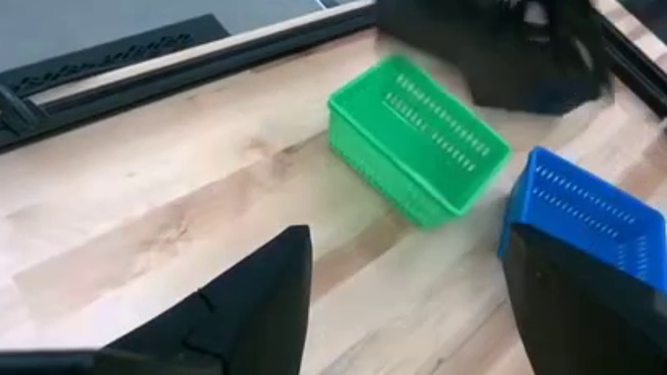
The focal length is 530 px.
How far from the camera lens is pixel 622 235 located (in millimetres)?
541

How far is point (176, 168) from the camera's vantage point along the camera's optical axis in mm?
446

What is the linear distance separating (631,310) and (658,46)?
37.02 inches

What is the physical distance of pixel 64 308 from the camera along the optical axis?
368 mm

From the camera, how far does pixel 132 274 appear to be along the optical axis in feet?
1.288

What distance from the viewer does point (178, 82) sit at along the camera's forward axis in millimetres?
482

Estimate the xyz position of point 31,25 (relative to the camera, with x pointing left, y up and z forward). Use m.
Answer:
(0.827, 0.447, 1.458)

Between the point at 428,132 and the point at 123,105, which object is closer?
the point at 123,105

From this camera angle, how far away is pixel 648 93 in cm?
74.2

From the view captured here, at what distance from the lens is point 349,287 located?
442mm

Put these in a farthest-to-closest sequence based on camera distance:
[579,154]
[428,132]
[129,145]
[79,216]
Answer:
[579,154], [428,132], [129,145], [79,216]

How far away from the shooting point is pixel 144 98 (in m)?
0.464

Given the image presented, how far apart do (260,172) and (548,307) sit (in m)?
0.400

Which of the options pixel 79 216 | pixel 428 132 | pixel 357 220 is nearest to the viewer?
pixel 79 216

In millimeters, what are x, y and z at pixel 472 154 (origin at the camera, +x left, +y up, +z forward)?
(-139, 34, 523)

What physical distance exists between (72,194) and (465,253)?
0.339 metres

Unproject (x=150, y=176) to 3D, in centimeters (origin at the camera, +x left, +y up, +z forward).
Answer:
(14.7, 0.9, 43.5)

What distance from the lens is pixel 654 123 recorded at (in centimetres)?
72.3

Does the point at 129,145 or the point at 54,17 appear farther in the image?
the point at 54,17

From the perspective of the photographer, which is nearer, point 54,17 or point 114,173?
point 114,173

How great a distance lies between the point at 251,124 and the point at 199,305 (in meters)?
0.433

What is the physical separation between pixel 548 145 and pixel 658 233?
161 millimetres

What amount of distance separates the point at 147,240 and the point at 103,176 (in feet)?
0.211
